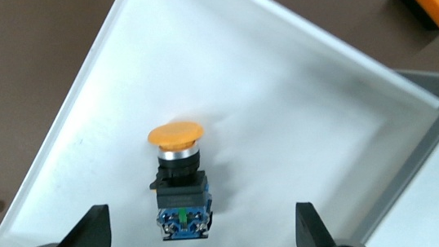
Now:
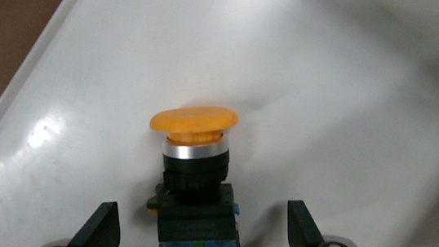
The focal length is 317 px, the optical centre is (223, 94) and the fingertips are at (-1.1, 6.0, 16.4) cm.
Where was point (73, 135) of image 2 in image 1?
[101, 143]
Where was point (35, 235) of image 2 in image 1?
[82, 206]
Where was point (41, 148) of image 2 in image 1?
[81, 153]
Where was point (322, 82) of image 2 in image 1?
[263, 100]
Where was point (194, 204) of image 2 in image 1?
[178, 186]
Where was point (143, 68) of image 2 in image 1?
[142, 97]
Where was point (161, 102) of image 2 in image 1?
[156, 119]
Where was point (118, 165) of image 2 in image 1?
[131, 160]
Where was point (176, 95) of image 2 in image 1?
[166, 114]
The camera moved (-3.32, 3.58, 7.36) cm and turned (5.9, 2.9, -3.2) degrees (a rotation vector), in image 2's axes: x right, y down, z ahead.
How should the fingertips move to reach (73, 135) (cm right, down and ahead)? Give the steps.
Same point in image 1: (101, 143)
Lens distortion: small
With the camera's turn undone = (101, 143) rotated by (-5.9, -2.9, 3.2) degrees = (76, 171)
Shift in y = 171 - 135 = 36 px
Pixels from centre = 171 - 94 = 77 px
Depth = (focal length * move down - pixels from centre * move ahead) / shift = (317 * 3.58 - 77 * 7.36) / 36 = (1134.86 - 566.72) / 36 = 568.14 / 36 = 15.8 cm
Right of the camera = (x - centre x) * depth / focal length = (73 - 223) * 15.8 / 317 = -7.5 cm
Down from the camera = (y - centre y) * depth / focal length = (135 - 94) * 15.8 / 317 = 2.0 cm
Offset = (right, down, depth) - fingertips = (-7.5, 2.0, 15.8) - (-1.1, 6.0, 16.4) = (-6.4, -4.0, -0.6) cm
If I closed now, would that point be between the fingertips? no
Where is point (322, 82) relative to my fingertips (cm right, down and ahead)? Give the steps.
Same point in image 1: (263, 100)
Lens distortion: small
With the camera's turn undone = (263, 100) rotated by (-5.9, -2.9, 3.2) degrees = (246, 135)
Shift in x = 246 - 322 = -76 px
Pixels from centre = 246 - 223 = 23 px
Depth = (focal length * move right - pixels from centre * move ahead) / shift = (317 * (-3.32) - 23 * 7.36) / (-76) = (-1052.44 - 169.28) / (-76) = -1221.72 / (-76) = 16.1 cm
Right of the camera = (x - centre x) * depth / focal length = (322 - 223) * 16.1 / 317 = 5.0 cm
Down from the camera = (y - centre y) * depth / focal length = (82 - 94) * 16.1 / 317 = -0.6 cm
Offset = (right, down, depth) - fingertips = (5.0, -0.6, 16.1) - (-1.1, 6.0, 16.4) = (6.1, -6.6, -0.3) cm
If I closed now, would that point be between the fingertips? no
